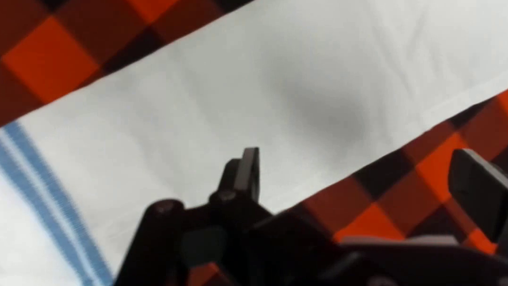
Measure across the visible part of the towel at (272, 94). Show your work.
Physical size ~ 14.1 cm
Edge pixels: (231, 12), (321, 189)
Size in the image = sqrt((321 - 231)**2 + (189 - 12)**2) = 199 px
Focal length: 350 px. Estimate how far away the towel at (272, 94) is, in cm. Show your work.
Depth = focal length * physical size / size in the image = 350 * 14.1 / 199 = 24.8 cm
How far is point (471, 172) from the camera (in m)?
0.14
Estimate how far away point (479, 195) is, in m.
0.14
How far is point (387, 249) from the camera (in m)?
0.09
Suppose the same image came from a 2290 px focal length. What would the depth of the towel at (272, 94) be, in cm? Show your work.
Depth = focal length * physical size / size in the image = 2290 * 14.1 / 199 = 162.3 cm
